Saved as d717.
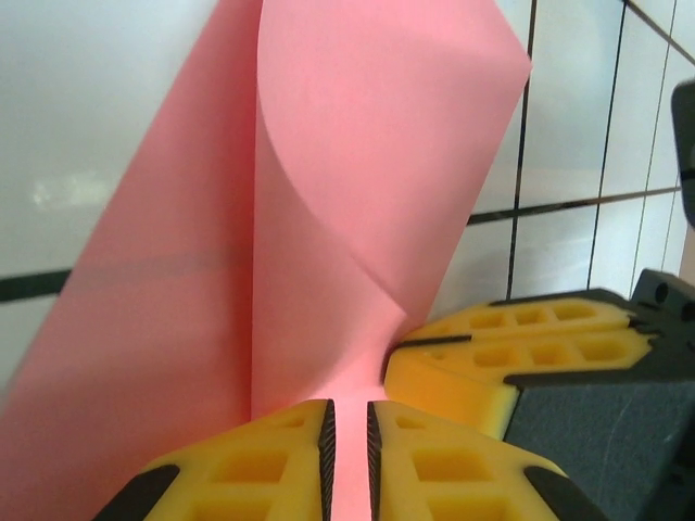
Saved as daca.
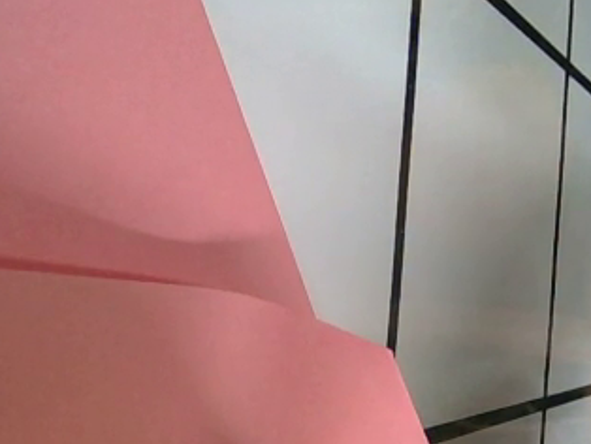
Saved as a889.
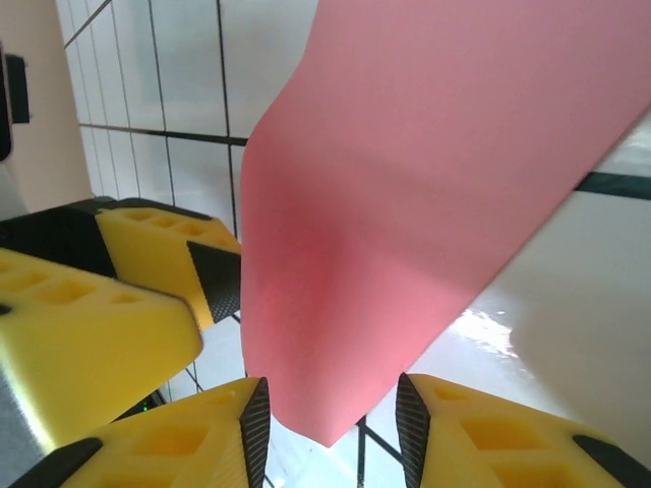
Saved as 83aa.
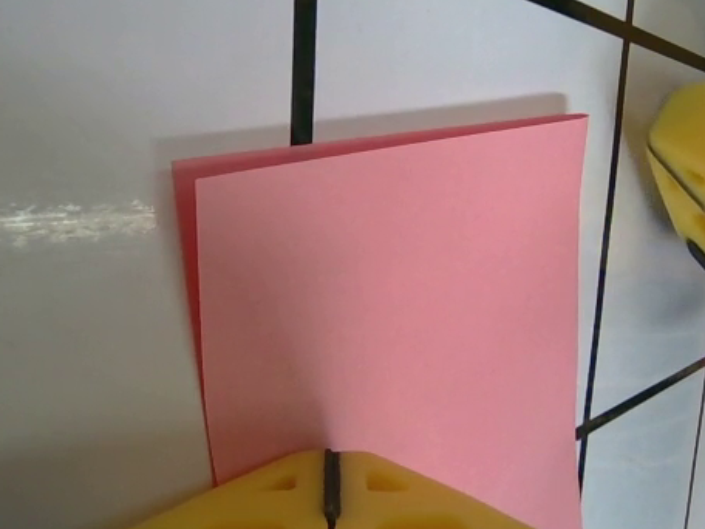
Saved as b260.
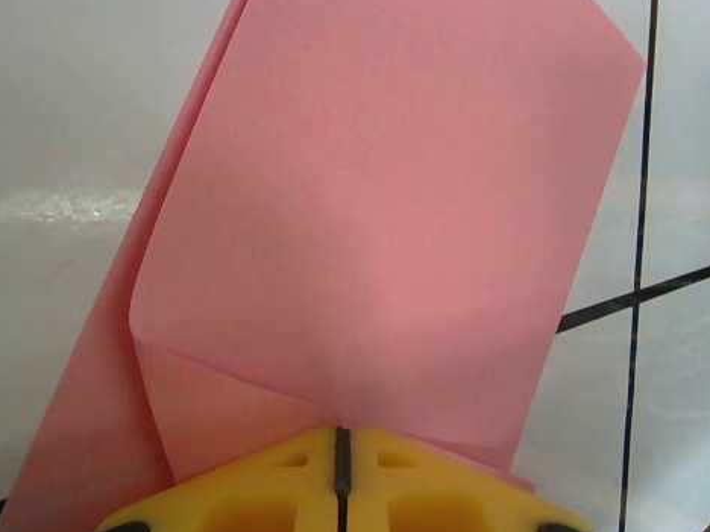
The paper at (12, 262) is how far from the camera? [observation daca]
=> 7.2 cm
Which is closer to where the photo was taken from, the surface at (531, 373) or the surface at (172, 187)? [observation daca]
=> the surface at (172, 187)
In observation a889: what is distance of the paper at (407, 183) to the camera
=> 11.1 cm
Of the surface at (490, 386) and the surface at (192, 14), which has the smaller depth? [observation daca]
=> the surface at (192, 14)
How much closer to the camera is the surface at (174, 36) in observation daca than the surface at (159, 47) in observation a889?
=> 15.8 cm
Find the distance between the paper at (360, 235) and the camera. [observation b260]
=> 9.4 cm
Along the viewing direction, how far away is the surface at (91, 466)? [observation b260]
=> 7.2 cm
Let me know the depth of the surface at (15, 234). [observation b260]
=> 6.2 cm
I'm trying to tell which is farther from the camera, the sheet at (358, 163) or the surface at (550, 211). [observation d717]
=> the surface at (550, 211)
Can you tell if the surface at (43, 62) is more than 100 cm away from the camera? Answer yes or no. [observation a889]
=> no
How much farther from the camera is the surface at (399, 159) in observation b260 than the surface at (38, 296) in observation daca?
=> 2.5 cm
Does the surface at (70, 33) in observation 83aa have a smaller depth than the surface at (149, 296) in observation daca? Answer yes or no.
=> yes
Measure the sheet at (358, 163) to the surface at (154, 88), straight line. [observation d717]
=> 5.0 cm
